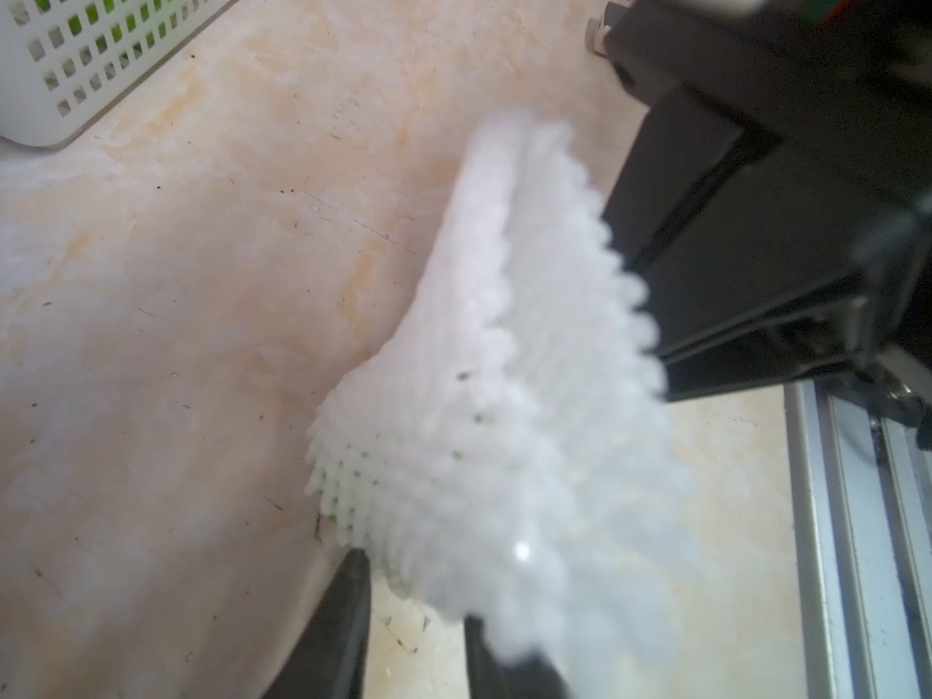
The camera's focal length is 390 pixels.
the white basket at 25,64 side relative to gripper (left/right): Left.
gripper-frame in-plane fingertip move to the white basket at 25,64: Left: 0.163 m / up: 0.112 m.
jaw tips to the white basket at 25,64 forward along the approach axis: 0.134 m.
